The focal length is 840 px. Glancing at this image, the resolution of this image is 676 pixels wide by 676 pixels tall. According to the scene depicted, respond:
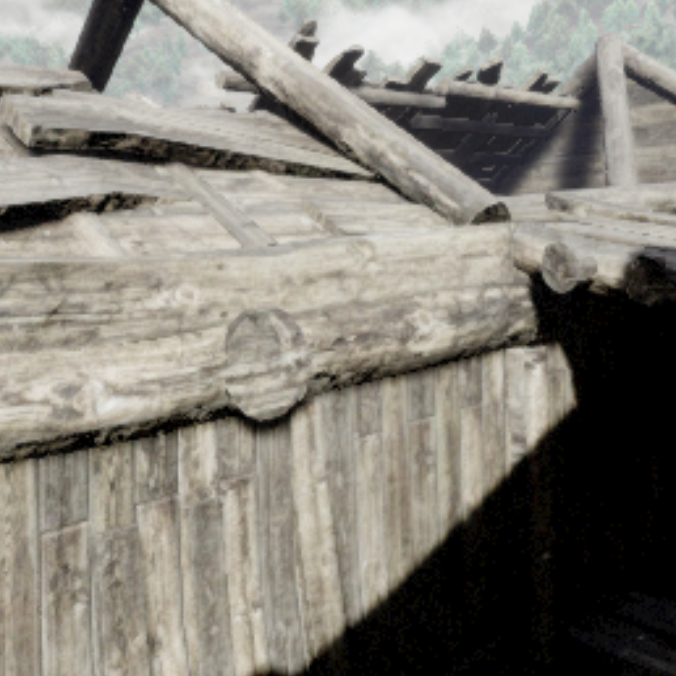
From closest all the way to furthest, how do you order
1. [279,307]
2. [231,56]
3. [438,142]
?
[279,307] < [231,56] < [438,142]

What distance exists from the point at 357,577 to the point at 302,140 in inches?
137

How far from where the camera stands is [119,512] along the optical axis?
391cm

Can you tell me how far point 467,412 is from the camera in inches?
219

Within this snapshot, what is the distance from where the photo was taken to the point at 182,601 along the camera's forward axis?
412 centimetres

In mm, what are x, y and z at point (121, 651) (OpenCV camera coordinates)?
(-993, 1441, 3825)

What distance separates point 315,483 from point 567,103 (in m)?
12.3

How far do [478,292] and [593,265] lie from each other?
2.50 ft

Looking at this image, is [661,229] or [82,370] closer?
[82,370]

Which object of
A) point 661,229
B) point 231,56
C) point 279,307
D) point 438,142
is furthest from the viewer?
point 438,142

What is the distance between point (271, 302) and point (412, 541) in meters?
1.85

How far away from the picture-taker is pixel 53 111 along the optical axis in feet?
15.6

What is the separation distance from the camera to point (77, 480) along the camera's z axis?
12.4 ft

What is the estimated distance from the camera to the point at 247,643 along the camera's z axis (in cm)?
435

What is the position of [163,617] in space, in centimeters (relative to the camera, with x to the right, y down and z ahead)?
(-85, 136, 405)

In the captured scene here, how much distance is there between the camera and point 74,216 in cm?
426

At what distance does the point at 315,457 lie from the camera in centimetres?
466

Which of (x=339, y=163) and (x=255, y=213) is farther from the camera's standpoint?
(x=339, y=163)

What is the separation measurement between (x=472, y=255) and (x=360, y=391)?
1298 mm

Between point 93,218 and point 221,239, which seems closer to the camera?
point 93,218

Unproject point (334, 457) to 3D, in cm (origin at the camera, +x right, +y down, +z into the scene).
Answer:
(-2, 69, 480)

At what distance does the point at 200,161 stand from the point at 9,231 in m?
1.59

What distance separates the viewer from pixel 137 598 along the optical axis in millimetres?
3897
